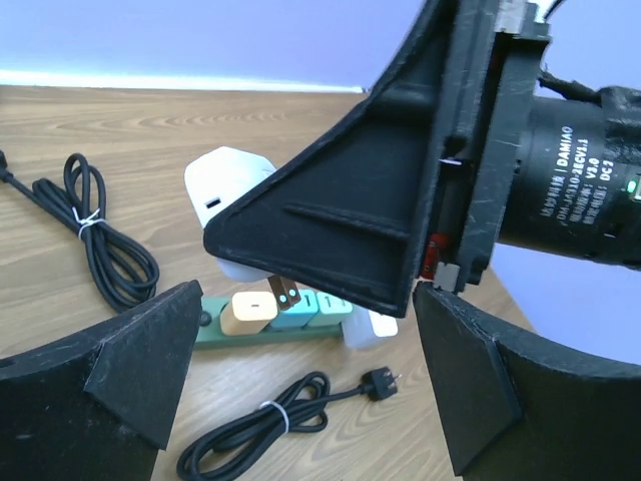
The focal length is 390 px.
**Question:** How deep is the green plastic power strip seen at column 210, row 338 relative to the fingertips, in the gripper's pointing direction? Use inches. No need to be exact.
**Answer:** Looking down the gripper's axis, the fingertips are behind the green plastic power strip seen at column 210, row 338 by 3 in.

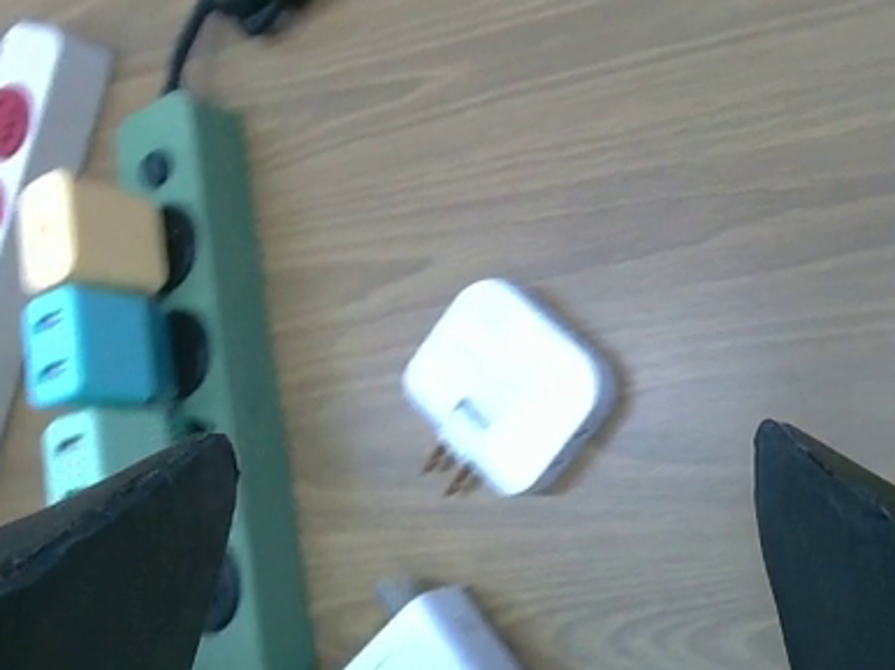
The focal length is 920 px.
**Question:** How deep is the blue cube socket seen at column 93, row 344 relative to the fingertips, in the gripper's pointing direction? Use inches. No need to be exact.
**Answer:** Looking down the gripper's axis, the fingertips are behind the blue cube socket seen at column 93, row 344 by 5 in.

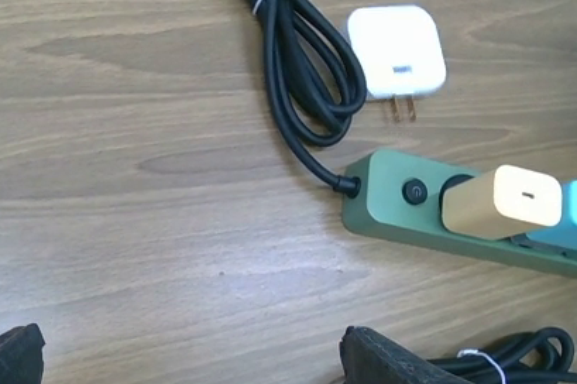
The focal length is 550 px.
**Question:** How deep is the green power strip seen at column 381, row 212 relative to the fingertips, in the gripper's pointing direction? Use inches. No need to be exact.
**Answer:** Looking down the gripper's axis, the fingertips are behind the green power strip seen at column 381, row 212 by 6 in.

